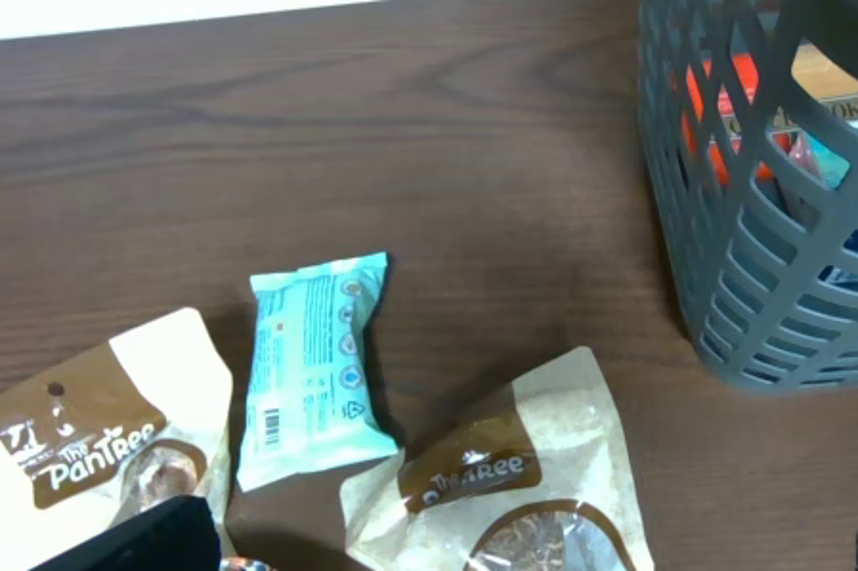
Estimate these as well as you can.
<question>Estimate the left/right move needed to align the gripper with the teal packet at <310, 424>.
A. right by 4.1 inches
B. left by 4.1 inches</question>
<answer>B</answer>
<question>Robot, how far are your fingertips from the tan PanTree pouch at <493, 522>?
A. 3.1 inches
B. 12.3 inches
C. 7.8 inches
D. 4.9 inches</question>
<answer>C</answer>
<question>What's the forward offset of the teal packet from the fingertips along the tool axis?
A. 7.6 inches
B. 11.7 inches</question>
<answer>A</answer>
